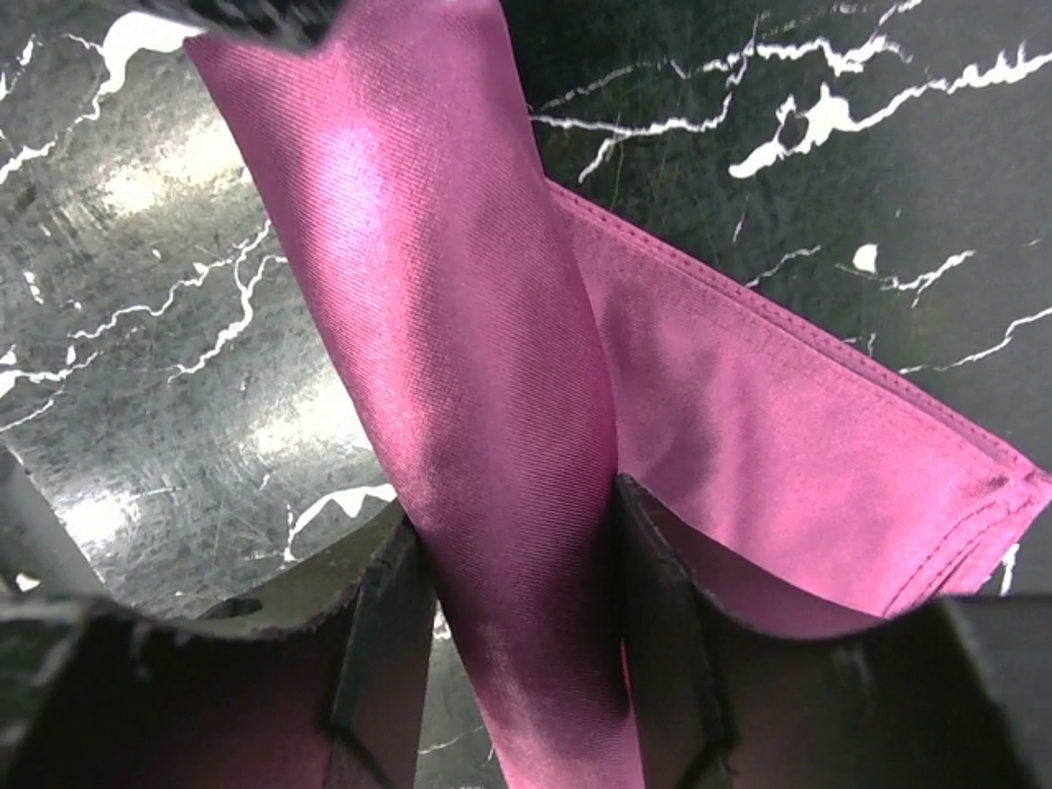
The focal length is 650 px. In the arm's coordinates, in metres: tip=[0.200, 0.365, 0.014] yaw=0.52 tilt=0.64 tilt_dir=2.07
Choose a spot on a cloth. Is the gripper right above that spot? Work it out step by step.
Cloth: at (528, 352)
Going straight down, the gripper lands at: (525, 485)
Gap right in the picture ≈ 0.001 m
Gap up in the picture ≈ 0.036 m
Picture right, in the arm's axes = (cos(yaw), sin(yaw)) = (cos(0.52), sin(0.52)) = (0.868, 0.497)
Picture up, in the arm's axes = (-sin(yaw), cos(yaw)) = (-0.497, 0.868)
Move = gap right × picture right + gap up × picture up = 0.001 × (0.868, 0.497) + 0.036 × (-0.497, 0.868) = (-0.017, 0.032) m
New position = tip + move = (0.200, 0.365) + (-0.017, 0.032) = (0.183, 0.397) m
Length of the move = √((-0.017)² + 0.032²) = 0.036 m
Lined up (within 0.02 m)? 0.036 ≥ 0.02, so no
